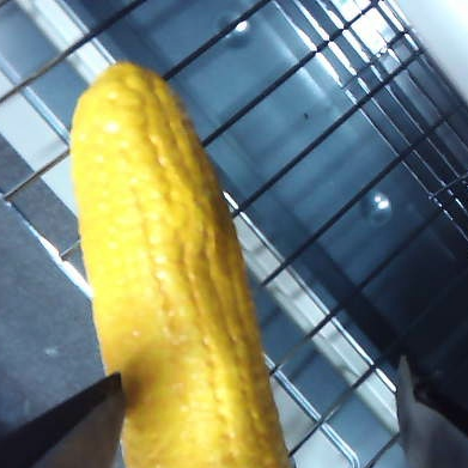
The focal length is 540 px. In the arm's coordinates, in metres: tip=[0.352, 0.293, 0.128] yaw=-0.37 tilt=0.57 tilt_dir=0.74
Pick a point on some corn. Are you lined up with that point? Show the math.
Corn: pixel (177, 360)
Spot straight below the gripper: (192, 374)
Gap right in the image ≈ -0.024 m
Gap up in the image ≈ 0.007 m
Image right, in the arm's axes = (cos(yaw), sin(yaw)) = (cos(-0.37), sin(-0.37)) = (0.932, -0.362)
Image up, in the arm's axes = (-sin(yaw), cos(yaw)) = (0.362, 0.932)
Move = gap right * image right + gap up * image up = -0.024 * (0.932, -0.362) + 0.007 * (0.362, 0.932) = (-0.020, 0.015) m
Goal = tip + move = (0.352, 0.293) + (-0.020, 0.015) = (0.332, 0.308) m
Distance to move = sqrt((-0.020)^2 + 0.015^2) = 0.025 m
Lined up (within 0.02 m)? 0.025 >= 0.02, so no
